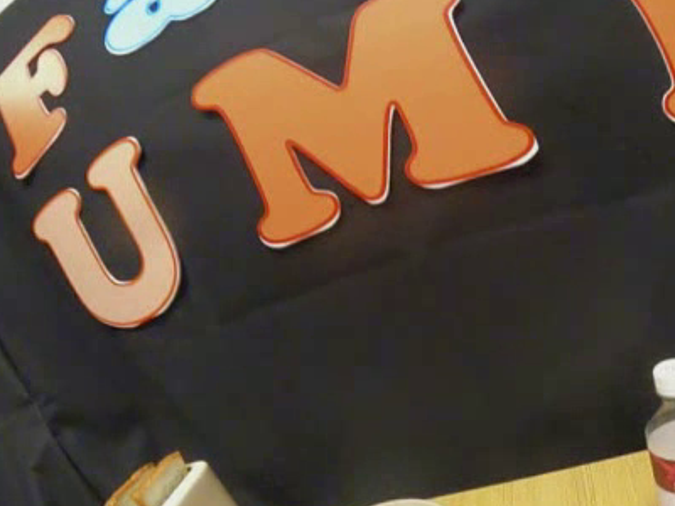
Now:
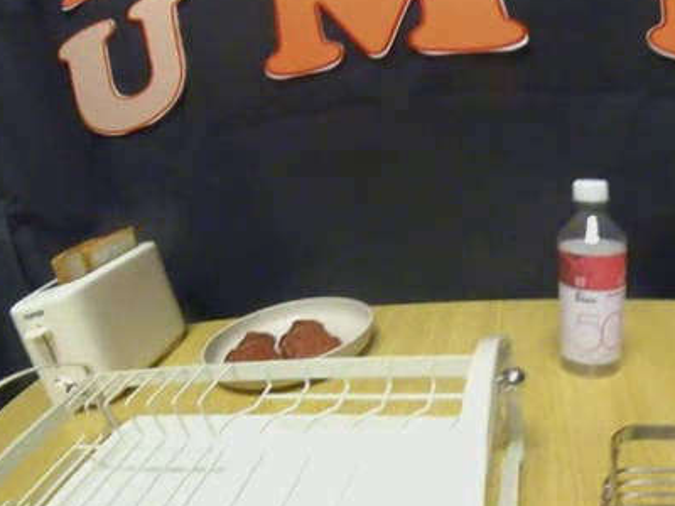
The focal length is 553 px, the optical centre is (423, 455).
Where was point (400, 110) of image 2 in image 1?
[423, 262]
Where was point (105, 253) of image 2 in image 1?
[158, 490]
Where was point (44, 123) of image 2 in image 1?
[50, 308]
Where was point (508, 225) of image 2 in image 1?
[573, 374]
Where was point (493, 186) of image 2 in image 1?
[547, 333]
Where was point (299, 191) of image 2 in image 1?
[341, 371]
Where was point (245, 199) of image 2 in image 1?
[287, 386]
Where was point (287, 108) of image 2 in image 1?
[299, 280]
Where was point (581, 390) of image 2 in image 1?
out of view
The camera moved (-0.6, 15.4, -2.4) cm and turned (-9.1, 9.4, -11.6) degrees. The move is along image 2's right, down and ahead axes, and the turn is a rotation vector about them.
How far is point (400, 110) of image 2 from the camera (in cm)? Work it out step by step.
Match in image 1: (423, 262)
Lens distortion: too large to triangulate
Estimated depth ≈ 55.9 cm
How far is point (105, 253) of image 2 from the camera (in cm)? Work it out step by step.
Match in image 1: (158, 490)
Lens distortion: too large to triangulate
Estimated depth ≈ 52.0 cm
